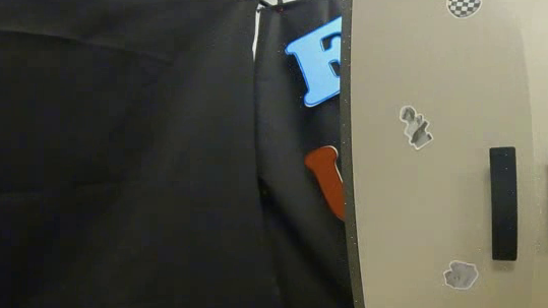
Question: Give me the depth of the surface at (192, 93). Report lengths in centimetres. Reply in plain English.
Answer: The distance between the lens and the surface at (192, 93) is 93.9 cm.

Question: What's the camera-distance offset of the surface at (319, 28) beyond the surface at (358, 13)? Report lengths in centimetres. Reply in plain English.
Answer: The camera's distance to the surface at (319, 28) is greater than its distance to the surface at (358, 13) by 64.8 cm.

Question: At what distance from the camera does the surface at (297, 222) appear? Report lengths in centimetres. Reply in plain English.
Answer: By my estimate, the surface at (297, 222) is 109.2 cm from the camera.

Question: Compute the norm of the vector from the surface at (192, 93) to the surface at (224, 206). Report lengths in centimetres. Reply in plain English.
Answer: The real-world distance between the surface at (192, 93) and the surface at (224, 206) is approximately 38.7 cm.

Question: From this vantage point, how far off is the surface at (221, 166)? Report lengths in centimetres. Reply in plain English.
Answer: From the lens, the surface at (221, 166) is about 100.1 cm away.

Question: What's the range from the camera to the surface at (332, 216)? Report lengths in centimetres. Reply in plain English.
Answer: From where the picture was taken, the surface at (332, 216) is about 104.8 cm away.

